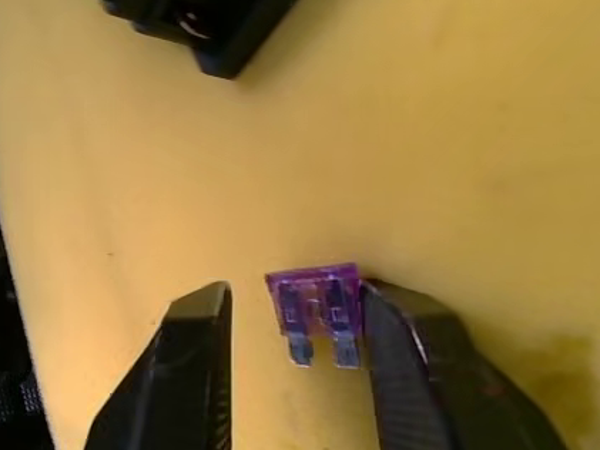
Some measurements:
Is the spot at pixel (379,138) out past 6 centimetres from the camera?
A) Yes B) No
A)
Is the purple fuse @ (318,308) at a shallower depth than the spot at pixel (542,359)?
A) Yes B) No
B)
